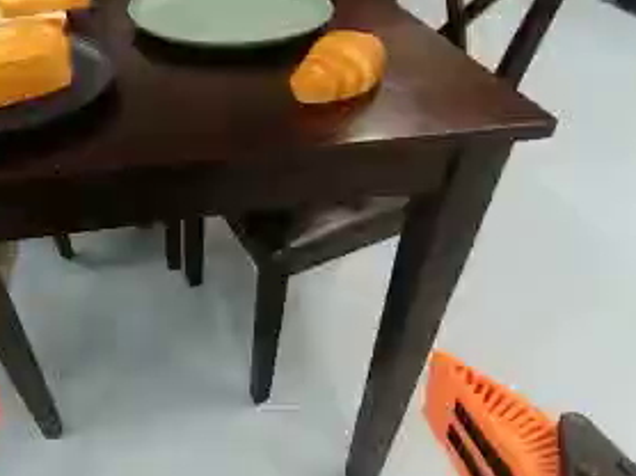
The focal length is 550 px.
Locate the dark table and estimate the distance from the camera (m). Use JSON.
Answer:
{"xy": [168, 163], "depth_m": 0.433}

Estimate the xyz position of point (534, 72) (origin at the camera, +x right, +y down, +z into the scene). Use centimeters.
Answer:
(90.9, -71.5, 262.0)

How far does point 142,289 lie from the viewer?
128.3 cm

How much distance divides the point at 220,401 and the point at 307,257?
392 mm

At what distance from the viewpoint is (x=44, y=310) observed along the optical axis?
118.4cm

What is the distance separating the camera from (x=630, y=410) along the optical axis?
1.243 meters

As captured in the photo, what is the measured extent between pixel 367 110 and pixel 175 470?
2.448ft

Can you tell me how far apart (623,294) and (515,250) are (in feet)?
0.866

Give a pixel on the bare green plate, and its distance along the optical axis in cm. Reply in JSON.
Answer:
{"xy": [234, 8], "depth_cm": 71.9}

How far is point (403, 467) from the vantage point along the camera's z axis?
3.418 feet

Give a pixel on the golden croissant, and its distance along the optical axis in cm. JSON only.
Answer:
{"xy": [342, 69], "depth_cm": 53.4}

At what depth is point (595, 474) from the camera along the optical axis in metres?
0.130

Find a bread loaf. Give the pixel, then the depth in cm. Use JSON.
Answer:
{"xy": [1, 69], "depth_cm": 44.2}

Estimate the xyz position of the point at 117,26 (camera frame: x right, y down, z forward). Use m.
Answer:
(-0.249, -0.265, 0.658)

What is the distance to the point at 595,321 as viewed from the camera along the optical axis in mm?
1439

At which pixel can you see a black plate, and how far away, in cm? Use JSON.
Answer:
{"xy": [76, 101], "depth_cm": 47.5}

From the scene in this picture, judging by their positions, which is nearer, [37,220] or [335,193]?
[37,220]

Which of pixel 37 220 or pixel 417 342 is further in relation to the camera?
pixel 417 342

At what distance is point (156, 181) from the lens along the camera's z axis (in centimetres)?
44.6

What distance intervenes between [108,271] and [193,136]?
96.1 cm

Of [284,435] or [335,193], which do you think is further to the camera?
[284,435]

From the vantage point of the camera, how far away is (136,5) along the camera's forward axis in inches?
26.20
